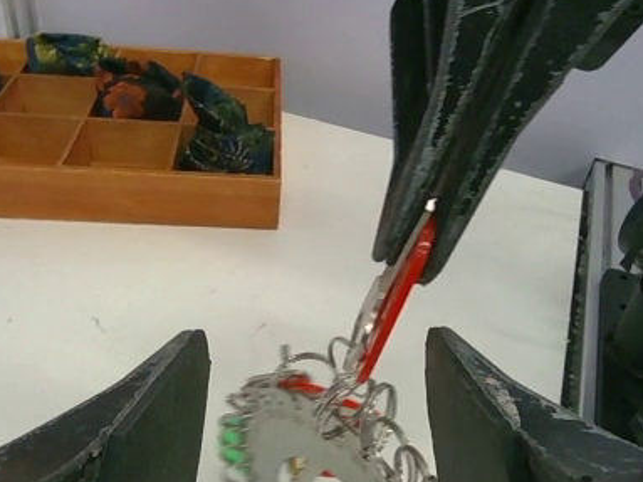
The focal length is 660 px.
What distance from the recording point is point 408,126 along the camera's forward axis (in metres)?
0.164

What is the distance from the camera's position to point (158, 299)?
47.2cm

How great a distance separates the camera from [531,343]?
472 millimetres

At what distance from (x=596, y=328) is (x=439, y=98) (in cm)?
40.2

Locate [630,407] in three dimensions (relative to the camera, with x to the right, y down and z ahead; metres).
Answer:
(0.199, 0.107, 0.415)

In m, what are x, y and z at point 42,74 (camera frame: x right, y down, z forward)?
(-0.272, -0.162, 0.642)

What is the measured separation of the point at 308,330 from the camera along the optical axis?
1.514 ft

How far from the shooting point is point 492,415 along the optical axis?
93 millimetres

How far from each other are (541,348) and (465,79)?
37.6 centimetres

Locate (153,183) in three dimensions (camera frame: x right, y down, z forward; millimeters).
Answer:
(-132, -45, 518)

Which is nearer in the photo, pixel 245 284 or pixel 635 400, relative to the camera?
pixel 635 400

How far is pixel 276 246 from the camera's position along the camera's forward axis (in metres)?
0.536

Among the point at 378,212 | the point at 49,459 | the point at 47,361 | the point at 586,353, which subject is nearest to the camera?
the point at 49,459

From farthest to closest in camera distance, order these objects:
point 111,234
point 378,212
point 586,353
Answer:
1. point 378,212
2. point 111,234
3. point 586,353

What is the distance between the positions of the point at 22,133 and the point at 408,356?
38.7 cm

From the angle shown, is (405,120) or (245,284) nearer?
(405,120)

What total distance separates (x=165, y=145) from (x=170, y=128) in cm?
1.6

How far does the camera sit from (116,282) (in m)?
0.483

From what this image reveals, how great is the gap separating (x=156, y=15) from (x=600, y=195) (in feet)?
1.785

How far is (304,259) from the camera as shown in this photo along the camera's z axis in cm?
52.7

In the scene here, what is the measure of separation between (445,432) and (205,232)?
17.21 inches

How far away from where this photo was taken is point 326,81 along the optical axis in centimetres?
75.8

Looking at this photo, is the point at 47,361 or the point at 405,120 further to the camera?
the point at 47,361
